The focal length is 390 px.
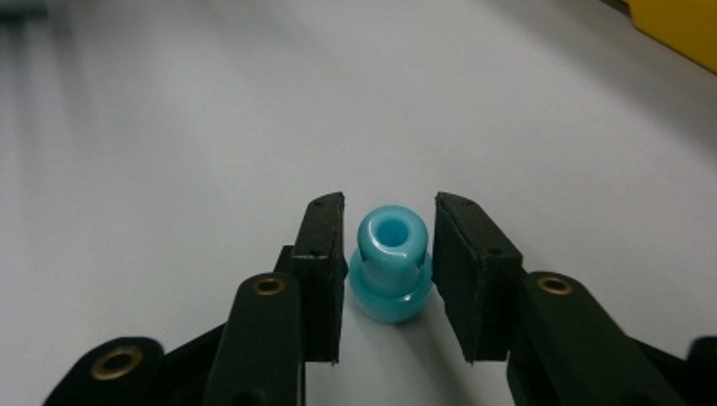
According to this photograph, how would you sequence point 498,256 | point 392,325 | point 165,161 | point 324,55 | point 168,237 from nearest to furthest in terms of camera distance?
point 498,256 → point 392,325 → point 168,237 → point 165,161 → point 324,55

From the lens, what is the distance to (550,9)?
201mm

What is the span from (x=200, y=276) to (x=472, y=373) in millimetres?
92

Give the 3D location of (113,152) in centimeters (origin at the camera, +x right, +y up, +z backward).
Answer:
(-10.5, 2.2, -16.4)

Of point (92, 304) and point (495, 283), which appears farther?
point (92, 304)

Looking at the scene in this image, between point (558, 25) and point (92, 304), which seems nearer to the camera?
point (92, 304)

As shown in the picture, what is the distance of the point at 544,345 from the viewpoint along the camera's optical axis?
5.6 centimetres

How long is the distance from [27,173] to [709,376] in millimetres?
219

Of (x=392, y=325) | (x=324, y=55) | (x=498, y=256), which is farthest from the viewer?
(x=324, y=55)

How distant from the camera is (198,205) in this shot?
0.146 m

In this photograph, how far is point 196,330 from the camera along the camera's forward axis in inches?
4.72

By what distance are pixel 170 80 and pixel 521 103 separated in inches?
6.54

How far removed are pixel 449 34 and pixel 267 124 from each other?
0.342 feet

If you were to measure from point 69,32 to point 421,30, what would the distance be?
7.80 inches

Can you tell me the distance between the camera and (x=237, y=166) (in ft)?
0.511

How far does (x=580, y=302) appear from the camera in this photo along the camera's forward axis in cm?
6.1

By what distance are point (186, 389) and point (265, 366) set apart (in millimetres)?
19

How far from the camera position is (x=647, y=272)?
0.122 m

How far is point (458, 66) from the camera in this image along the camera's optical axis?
18.1cm

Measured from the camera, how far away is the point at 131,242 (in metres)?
0.139

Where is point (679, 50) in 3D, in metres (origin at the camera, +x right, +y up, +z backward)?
(0.146, 0.070, -0.174)

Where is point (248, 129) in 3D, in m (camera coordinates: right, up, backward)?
(-0.048, 0.032, -0.167)

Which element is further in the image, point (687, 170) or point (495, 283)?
point (687, 170)
